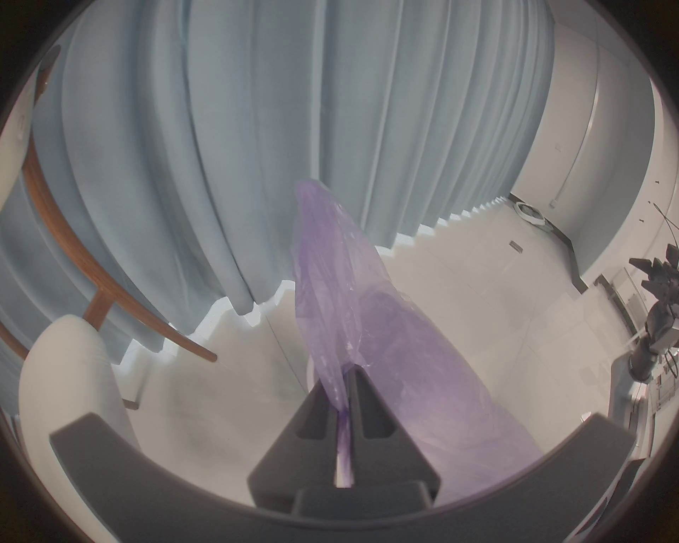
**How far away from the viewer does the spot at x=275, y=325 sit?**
54.7 cm

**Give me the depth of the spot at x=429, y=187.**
66.5 cm

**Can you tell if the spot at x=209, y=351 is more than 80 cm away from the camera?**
Nope

